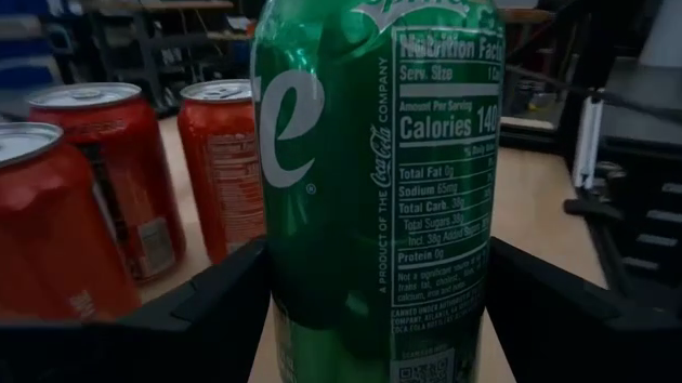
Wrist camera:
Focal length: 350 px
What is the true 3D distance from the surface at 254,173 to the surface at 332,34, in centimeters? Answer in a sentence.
The distance from the surface at 254,173 to the surface at 332,34 is 15.3 cm.
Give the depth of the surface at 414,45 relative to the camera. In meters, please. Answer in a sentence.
The camera is separated from the surface at 414,45 by 0.068 m.
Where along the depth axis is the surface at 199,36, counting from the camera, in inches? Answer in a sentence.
Seen from the camera, the surface at 199,36 lies at a depth of 129.9 in.
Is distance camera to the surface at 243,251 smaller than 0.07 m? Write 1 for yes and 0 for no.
0
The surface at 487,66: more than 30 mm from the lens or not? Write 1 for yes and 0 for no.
1
